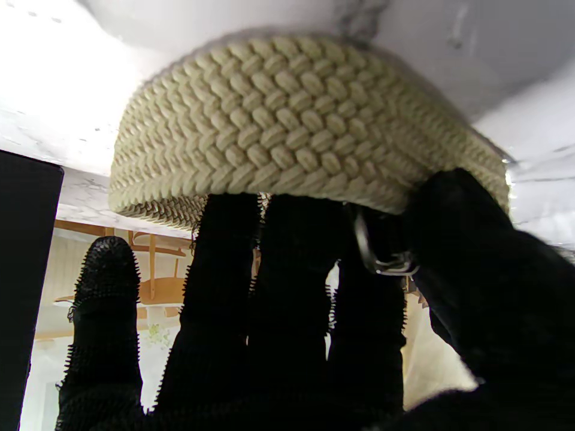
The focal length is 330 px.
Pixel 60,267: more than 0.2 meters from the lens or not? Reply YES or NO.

YES

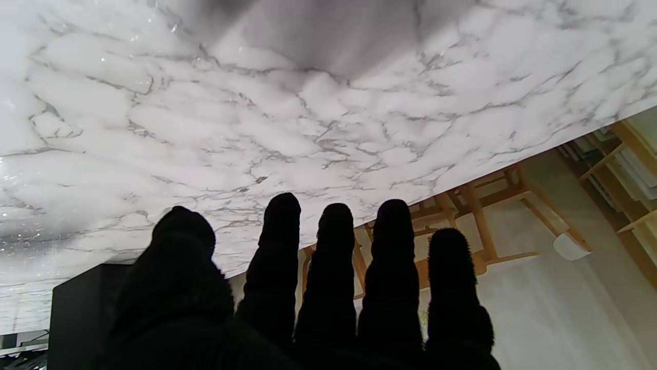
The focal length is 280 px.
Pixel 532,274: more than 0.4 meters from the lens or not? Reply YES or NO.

YES

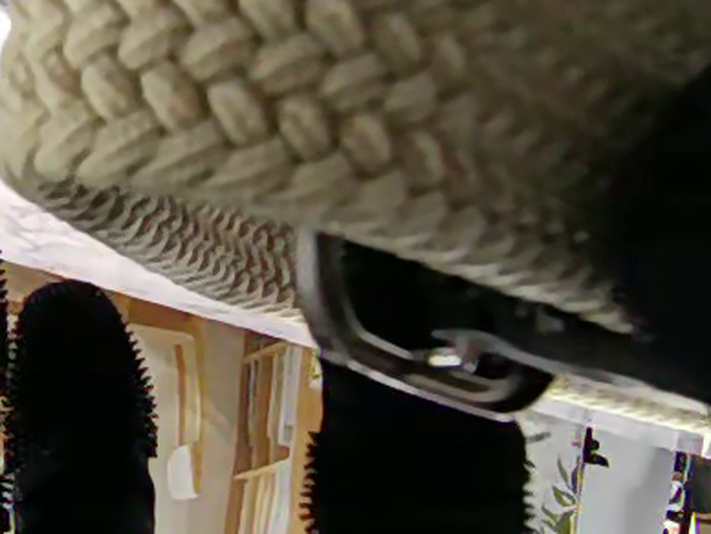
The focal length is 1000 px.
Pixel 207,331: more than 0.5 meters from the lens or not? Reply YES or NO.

YES

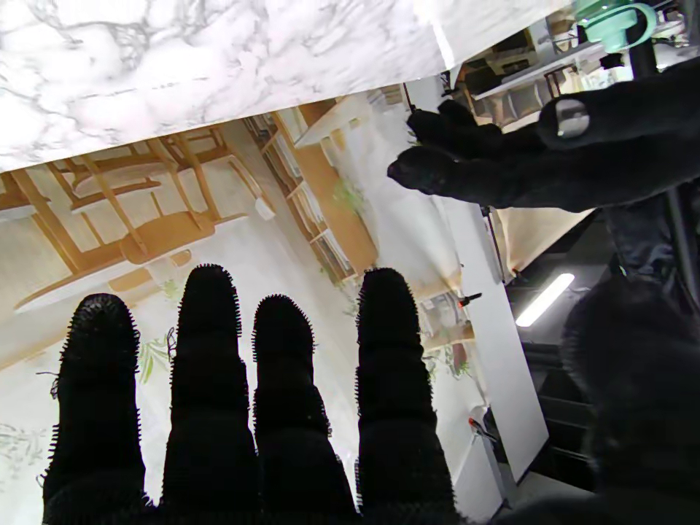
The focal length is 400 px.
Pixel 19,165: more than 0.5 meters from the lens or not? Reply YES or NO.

NO

